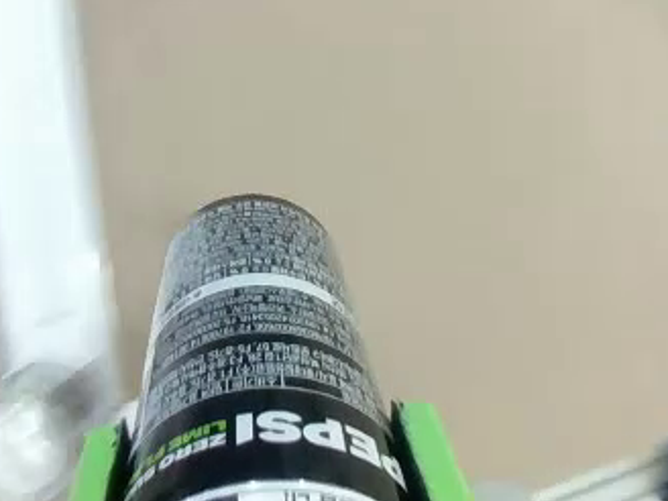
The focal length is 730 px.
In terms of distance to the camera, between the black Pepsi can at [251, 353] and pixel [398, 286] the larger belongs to pixel [398, 286].
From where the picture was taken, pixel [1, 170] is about 435 millimetres away.
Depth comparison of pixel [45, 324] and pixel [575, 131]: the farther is pixel [575, 131].
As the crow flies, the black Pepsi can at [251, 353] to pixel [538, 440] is 418 millimetres.
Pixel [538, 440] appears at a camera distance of 507 millimetres.
